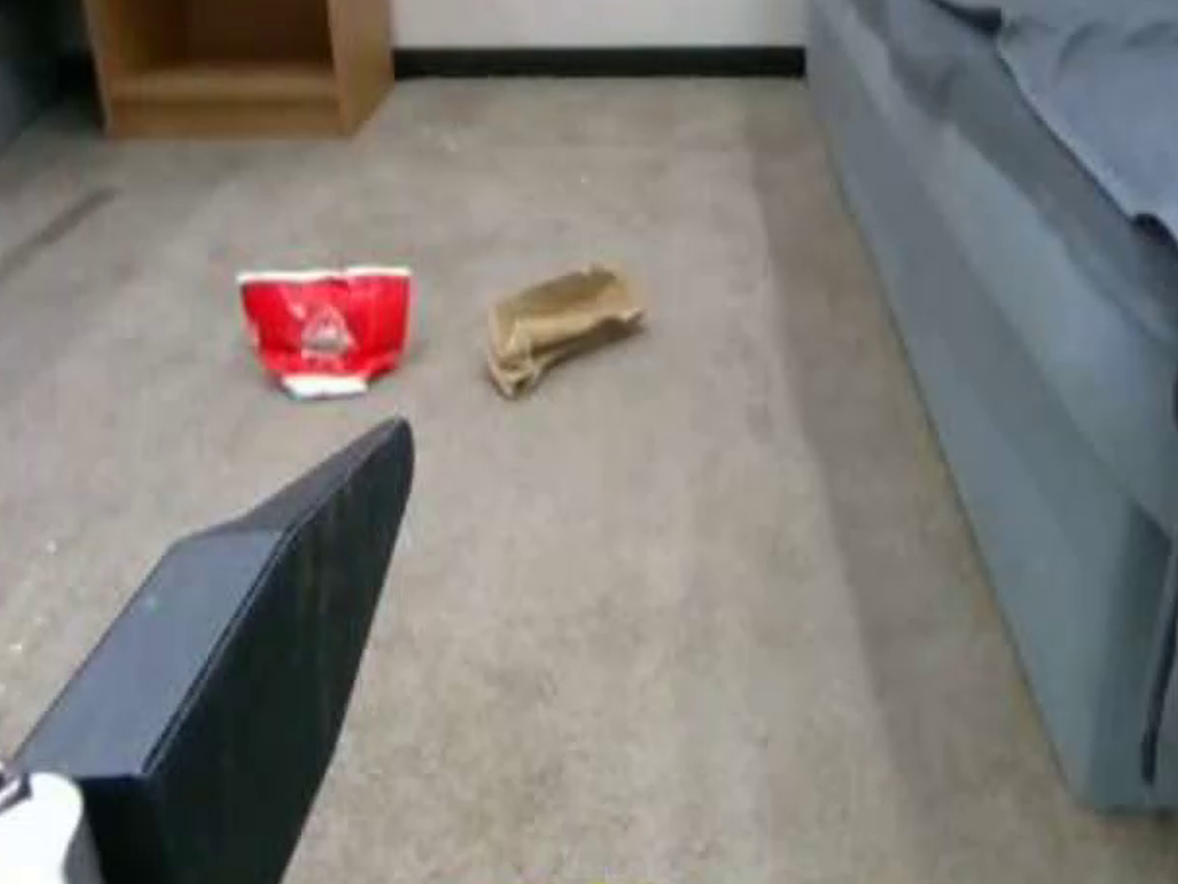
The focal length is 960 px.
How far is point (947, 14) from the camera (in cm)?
80.3
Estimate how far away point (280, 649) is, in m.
0.087
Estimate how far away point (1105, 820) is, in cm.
58.0
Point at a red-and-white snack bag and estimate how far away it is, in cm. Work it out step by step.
Position in the image: (329, 329)
Opposite edges: (250, 336), (411, 329)
Span in the image = sqrt((411 - 250)^2 + (336 - 329)^2) = 161 px
Real span: about 15.6 cm
Depth = focal length * real span / span in the image = 960 * 15.6 / 161 = 93.0 cm
